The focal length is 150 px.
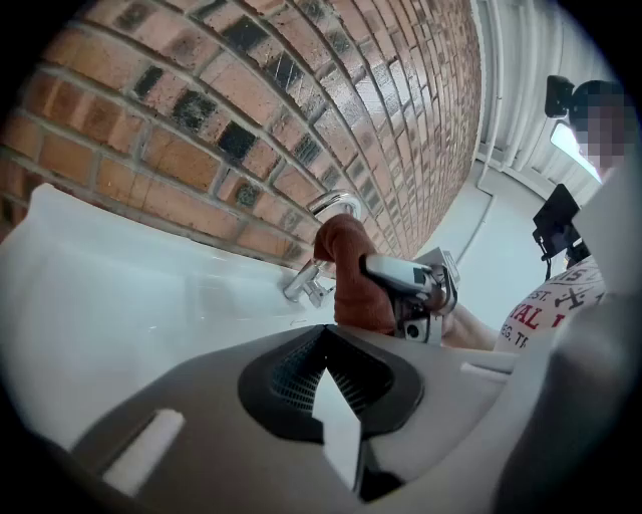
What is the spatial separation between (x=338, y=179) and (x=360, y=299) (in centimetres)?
26.9

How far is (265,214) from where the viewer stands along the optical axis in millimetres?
261

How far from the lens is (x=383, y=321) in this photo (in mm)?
127

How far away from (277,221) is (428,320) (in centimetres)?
29.4

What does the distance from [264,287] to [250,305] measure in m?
0.057

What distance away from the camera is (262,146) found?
0.187 metres

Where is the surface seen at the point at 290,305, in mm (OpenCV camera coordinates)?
(-73, 119, 342)

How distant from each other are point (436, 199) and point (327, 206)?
3.275 ft

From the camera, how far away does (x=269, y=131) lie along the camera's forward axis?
0.583 feet

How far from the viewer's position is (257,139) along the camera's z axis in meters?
0.176

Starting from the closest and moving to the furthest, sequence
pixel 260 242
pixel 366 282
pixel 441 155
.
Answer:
pixel 366 282, pixel 260 242, pixel 441 155

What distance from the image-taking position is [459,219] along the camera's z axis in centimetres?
115.1

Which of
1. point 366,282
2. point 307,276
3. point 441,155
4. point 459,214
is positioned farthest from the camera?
point 459,214

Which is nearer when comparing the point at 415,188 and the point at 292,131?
the point at 292,131

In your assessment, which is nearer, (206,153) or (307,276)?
(206,153)

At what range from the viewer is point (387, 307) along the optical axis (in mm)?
135

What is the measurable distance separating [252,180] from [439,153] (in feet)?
2.533

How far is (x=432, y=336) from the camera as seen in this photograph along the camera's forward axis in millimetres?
147

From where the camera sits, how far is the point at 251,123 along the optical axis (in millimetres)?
158

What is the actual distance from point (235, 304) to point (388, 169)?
49.7 centimetres

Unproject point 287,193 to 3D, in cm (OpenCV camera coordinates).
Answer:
(-6.2, -11.3, 26.1)

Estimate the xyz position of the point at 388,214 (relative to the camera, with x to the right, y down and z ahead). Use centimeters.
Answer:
(25.4, -15.5, 53.6)

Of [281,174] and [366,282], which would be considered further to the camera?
[281,174]
